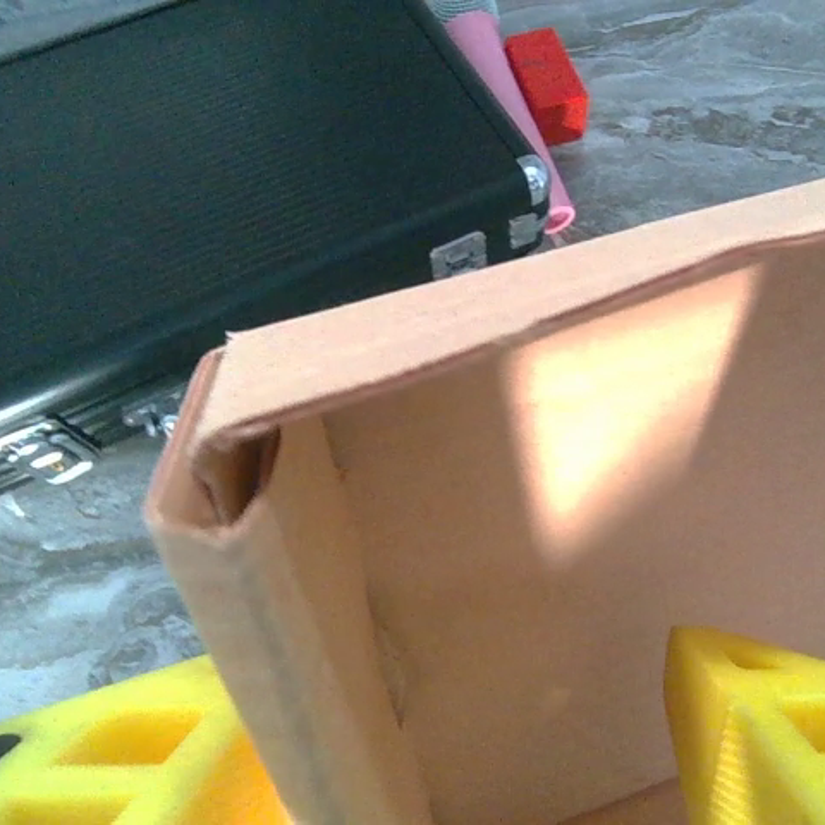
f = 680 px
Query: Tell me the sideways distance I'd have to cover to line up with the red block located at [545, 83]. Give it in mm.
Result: right: 30 mm
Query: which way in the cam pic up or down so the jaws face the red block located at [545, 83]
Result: up
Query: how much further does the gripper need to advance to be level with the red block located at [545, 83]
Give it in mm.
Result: 339 mm
